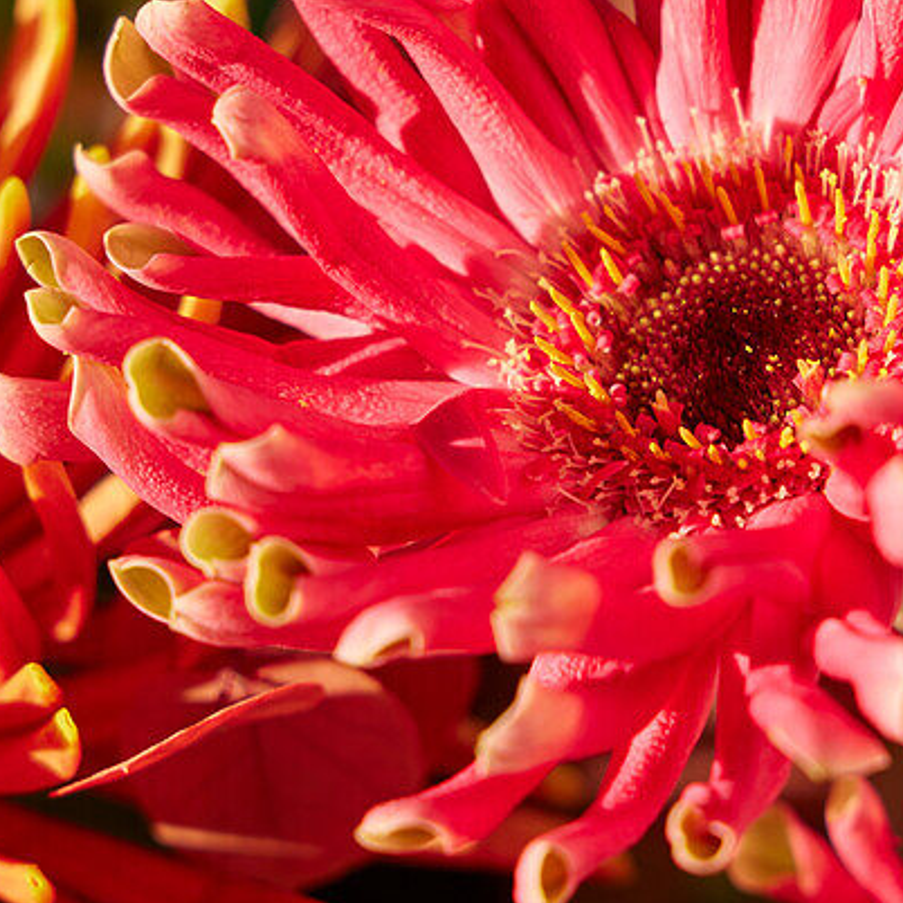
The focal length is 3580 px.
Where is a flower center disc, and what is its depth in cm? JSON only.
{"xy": [715, 329], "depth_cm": 26.9}
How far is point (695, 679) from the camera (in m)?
0.231
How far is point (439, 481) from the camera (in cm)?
23.9
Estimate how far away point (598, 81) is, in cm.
25.4
